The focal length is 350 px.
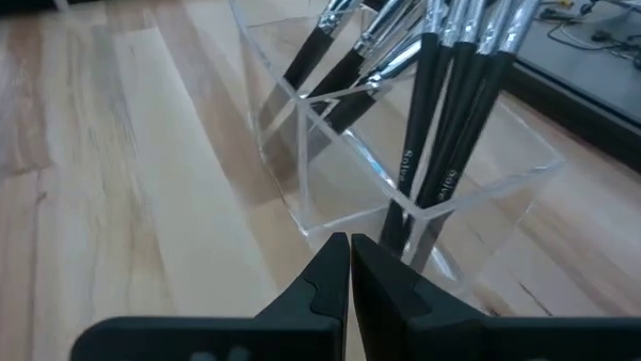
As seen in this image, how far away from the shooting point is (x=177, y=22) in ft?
1.15

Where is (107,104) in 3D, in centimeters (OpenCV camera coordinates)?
(-15.5, -5.5, 24.9)

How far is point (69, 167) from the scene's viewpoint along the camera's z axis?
0.20 meters

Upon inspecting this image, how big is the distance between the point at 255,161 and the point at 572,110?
21.6 cm

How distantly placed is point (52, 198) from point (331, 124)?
0.16m

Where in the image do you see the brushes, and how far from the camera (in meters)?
(442, 109), 0.116 meters

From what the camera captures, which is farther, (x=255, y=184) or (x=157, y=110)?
(x=157, y=110)

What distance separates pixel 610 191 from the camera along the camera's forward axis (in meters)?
0.20

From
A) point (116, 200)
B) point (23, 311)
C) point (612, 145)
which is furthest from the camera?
point (612, 145)

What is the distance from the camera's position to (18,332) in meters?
0.14

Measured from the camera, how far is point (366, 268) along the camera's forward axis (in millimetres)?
83

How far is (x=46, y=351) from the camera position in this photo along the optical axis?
131mm

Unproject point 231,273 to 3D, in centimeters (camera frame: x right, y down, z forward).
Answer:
(-4.1, 4.3, 15.8)

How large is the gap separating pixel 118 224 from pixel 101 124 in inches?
3.76

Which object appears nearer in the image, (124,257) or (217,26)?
(124,257)

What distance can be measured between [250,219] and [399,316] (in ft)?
0.42

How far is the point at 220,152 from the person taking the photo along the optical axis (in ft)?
0.71

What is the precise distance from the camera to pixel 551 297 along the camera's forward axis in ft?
0.51
